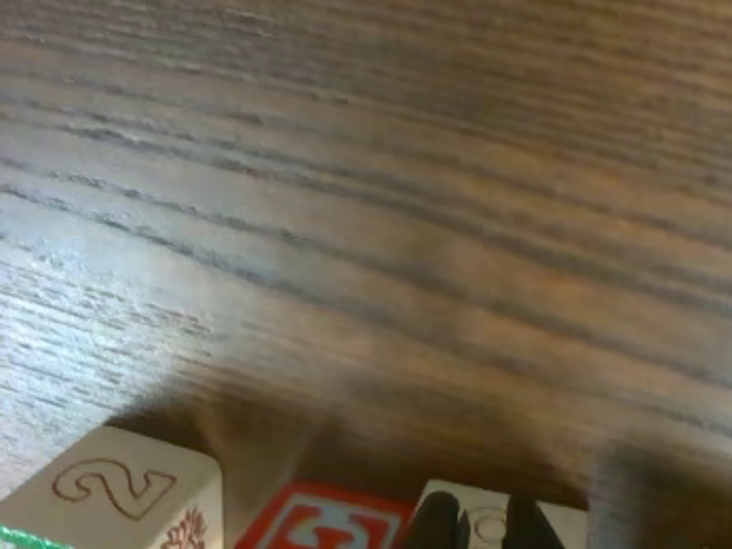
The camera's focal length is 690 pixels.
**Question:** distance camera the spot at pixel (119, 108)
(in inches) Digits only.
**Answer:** 5.1

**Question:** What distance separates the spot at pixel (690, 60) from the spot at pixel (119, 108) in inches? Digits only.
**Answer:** 3.8

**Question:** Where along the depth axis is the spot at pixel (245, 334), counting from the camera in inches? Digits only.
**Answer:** 5.4

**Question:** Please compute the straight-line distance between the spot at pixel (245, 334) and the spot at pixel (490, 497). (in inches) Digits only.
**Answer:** 2.2

